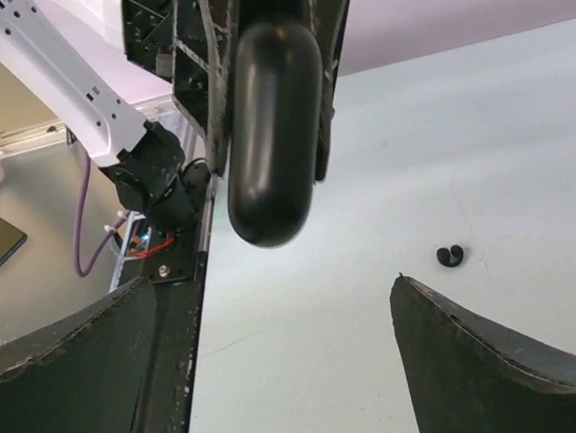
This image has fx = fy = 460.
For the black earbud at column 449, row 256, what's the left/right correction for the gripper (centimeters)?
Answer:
right: 18.0
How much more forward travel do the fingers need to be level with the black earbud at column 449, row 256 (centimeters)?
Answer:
19.4
